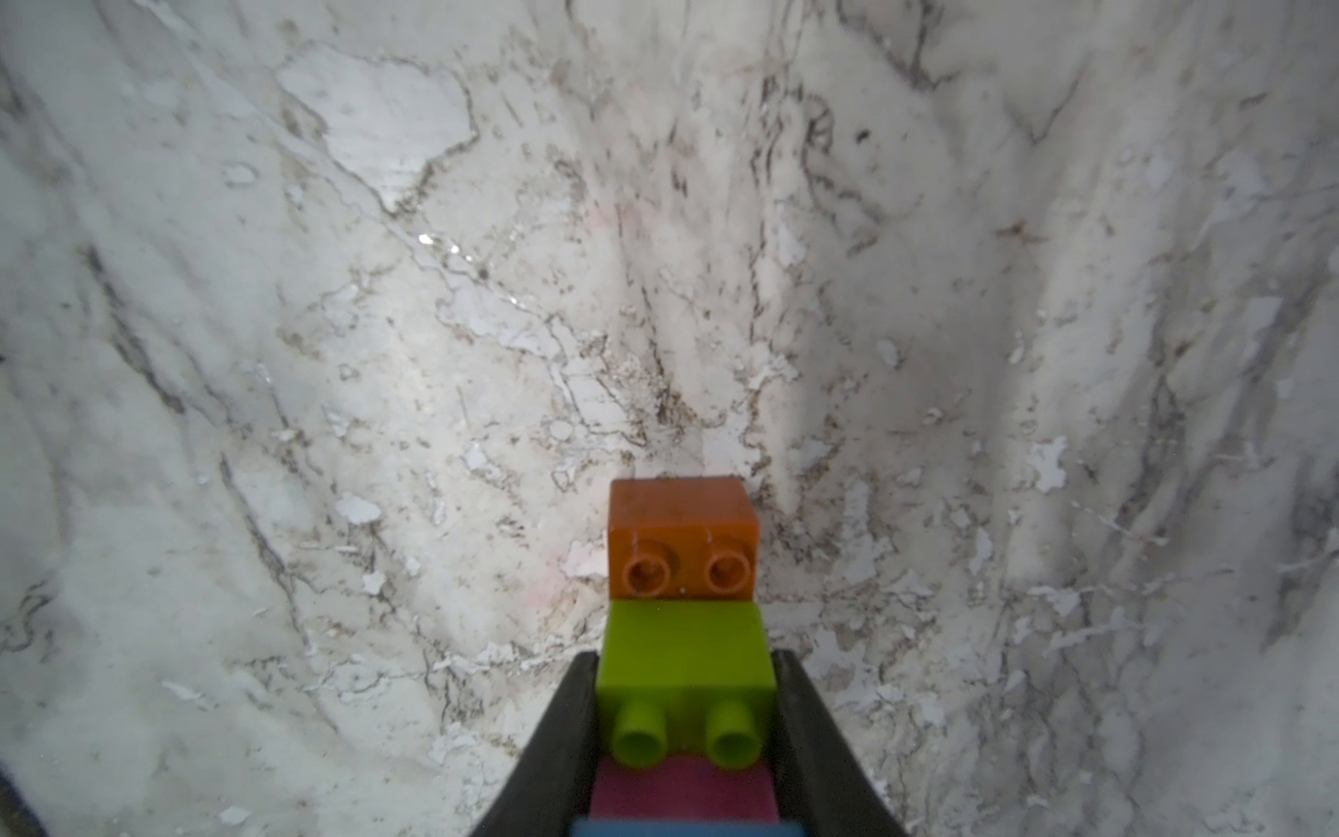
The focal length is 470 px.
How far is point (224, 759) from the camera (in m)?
0.12
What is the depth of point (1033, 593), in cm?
13.9
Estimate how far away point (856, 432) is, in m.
0.12
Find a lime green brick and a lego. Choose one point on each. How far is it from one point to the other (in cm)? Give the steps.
Lime green brick: at (685, 681), depth ≈ 7.9 cm
Lego: at (681, 521), depth ≈ 9.5 cm
Difference across the image ≈ 2.2 cm
Depth difference = 9.5 - 7.9 = 1.6 cm
Total distance = sqrt(difference across the image^2 + depth difference^2) = sqrt(2.2^2 + 1.6^2) = 2.7 cm
